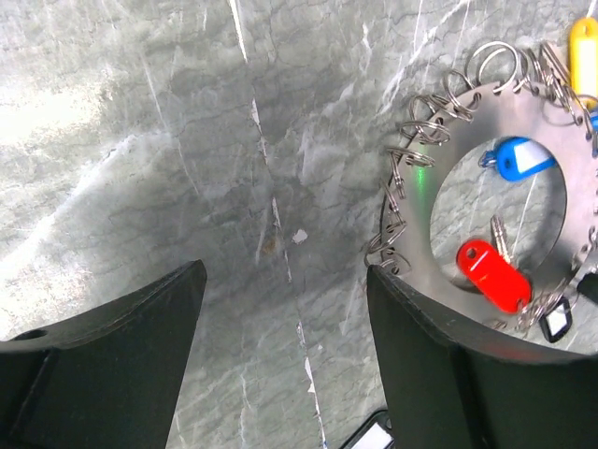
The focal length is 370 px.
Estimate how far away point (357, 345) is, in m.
0.194
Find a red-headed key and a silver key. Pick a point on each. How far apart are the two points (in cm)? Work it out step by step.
Red-headed key: at (507, 289), depth ≈ 20.2 cm
Silver key: at (497, 226), depth ≈ 20.9 cm
Difference across the image ≈ 3.5 cm
Depth difference = 20.9 − 20.2 = 0.7 cm
Straight-line distance = √(difference across the image² + depth difference²) = √(3.5² + 0.7²) = 3.6 cm
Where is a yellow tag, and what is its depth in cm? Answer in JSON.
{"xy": [584, 32], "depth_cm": 19.3}
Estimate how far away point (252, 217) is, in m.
0.156
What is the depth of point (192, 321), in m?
0.136
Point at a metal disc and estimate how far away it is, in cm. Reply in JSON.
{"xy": [509, 114], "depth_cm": 19.1}
